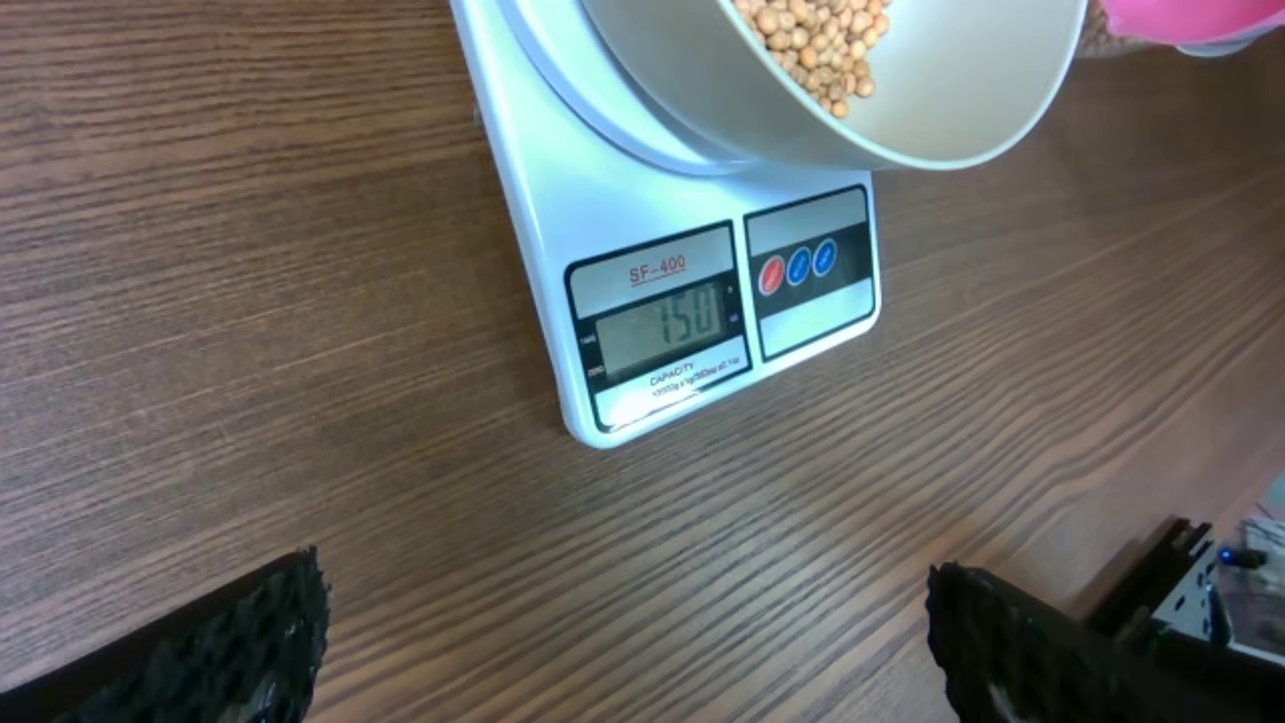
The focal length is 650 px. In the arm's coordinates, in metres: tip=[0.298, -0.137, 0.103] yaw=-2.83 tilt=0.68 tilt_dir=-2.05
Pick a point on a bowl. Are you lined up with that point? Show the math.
Bowl: at (970, 59)
Where the gripper would land if lowered straight down: (446, 472)
Error right in the picture: about 0.140 m
Error up in the picture: about 0.129 m
Picture right, in the arm's axes = (cos(yaw), sin(yaw)) = (cos(-2.83), sin(-2.83)) = (-0.952, -0.307)
Picture up, in the arm's axes = (-sin(yaw), cos(yaw)) = (0.307, -0.952)
Move = error right * picture right + error up * picture up = 0.140 * (-0.952, -0.307) + 0.129 * (0.307, -0.952) = (-0.094, -0.166) m
New position = tip + move = (0.298, -0.137) + (-0.094, -0.166) = (0.204, -0.303) m
Length of the move = sqrt((-0.094)^2 + (-0.166)^2) = 0.191 m
Lined up (within 0.02 m)? 0.191 >= 0.02, so no
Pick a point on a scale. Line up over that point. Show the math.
Scale: at (703, 250)
Where the gripper would land if lowered straight down: (446, 472)
Error right in the picture: about 0.079 m
Error up in the picture: about 0.071 m
Picture right, in the arm's axes = (cos(yaw), sin(yaw)) = (cos(-2.83), sin(-2.83)) = (-0.952, -0.307)
Picture up, in the arm's axes = (-sin(yaw), cos(yaw)) = (0.307, -0.952)
Move = error right * picture right + error up * picture up = 0.079 * (-0.952, -0.307) + 0.071 * (0.307, -0.952) = (-0.053, -0.092) m
New position = tip + move = (0.298, -0.137) + (-0.053, -0.092) = (0.245, -0.229) m
Length of the move = sqrt((-0.053)^2 + (-0.092)^2) = 0.106 m
Lined up to begin with (within 0.02 m)? 0.106 >= 0.02, so no
